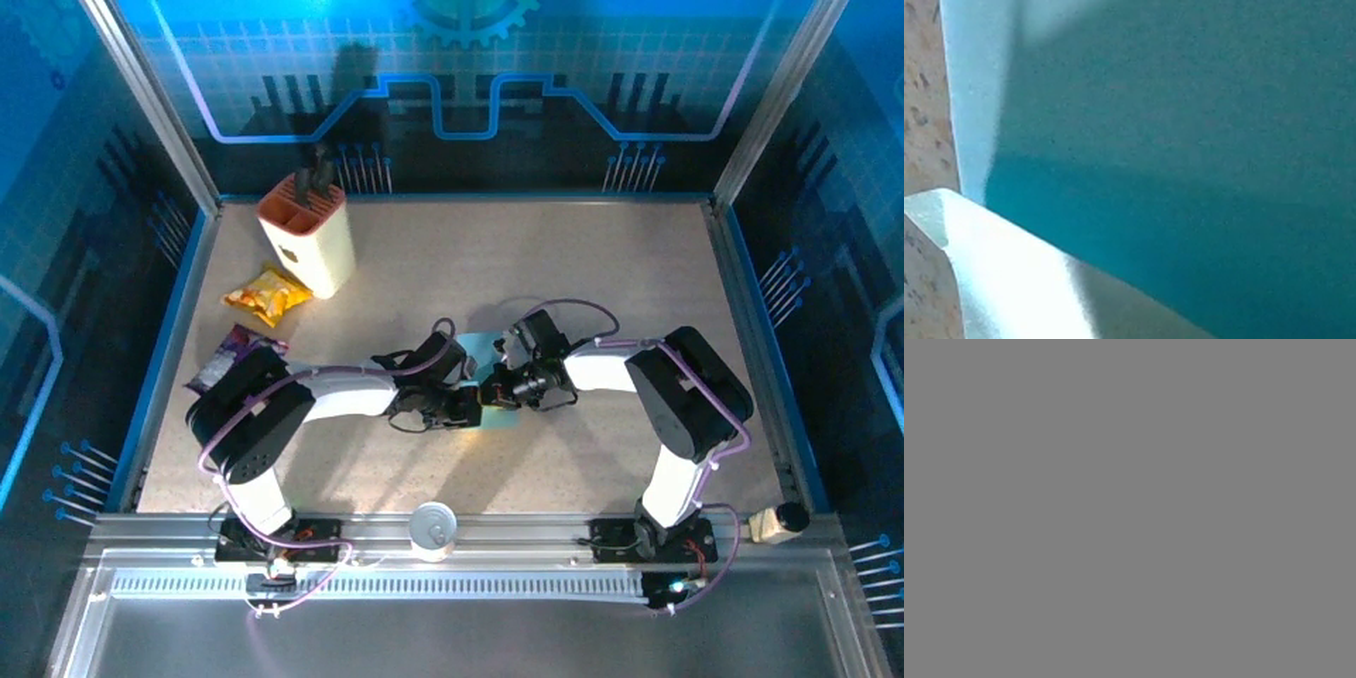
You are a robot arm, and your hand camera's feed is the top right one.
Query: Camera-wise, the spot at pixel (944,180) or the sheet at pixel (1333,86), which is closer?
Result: the sheet at pixel (1333,86)
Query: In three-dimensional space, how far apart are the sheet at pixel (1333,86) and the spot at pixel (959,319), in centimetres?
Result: 7.7 cm
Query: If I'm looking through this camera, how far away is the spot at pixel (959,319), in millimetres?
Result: 111 mm
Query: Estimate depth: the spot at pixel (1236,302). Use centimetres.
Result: 7.0 cm
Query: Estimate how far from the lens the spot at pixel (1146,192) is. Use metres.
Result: 0.076 m
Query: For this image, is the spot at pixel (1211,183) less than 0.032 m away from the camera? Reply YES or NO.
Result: NO
